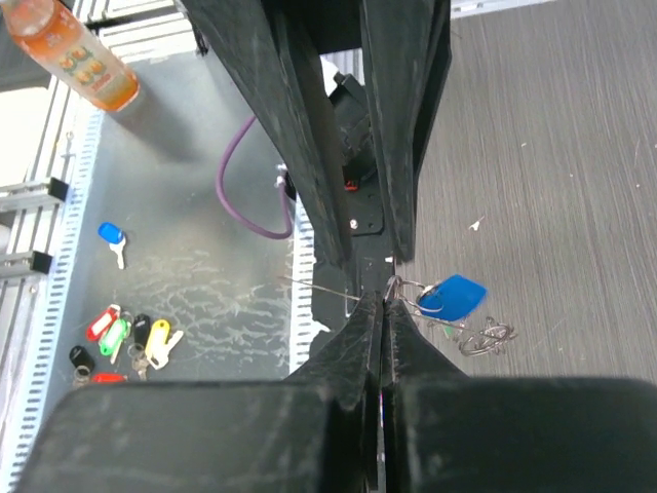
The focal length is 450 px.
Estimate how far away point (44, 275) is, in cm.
62.7
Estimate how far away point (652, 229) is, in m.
0.49
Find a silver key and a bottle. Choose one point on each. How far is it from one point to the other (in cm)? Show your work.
Silver key: pixel (117, 247), depth ≈ 61.6 cm
Bottle: pixel (44, 28), depth ≈ 56.2 cm
Difference across the image ≈ 28.6 cm
Depth difference = 61.6 − 56.2 = 5.4 cm
Total distance = √(difference across the image² + depth difference²) = √(28.6² + 5.4²) = 29.1 cm
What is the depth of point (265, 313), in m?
0.54
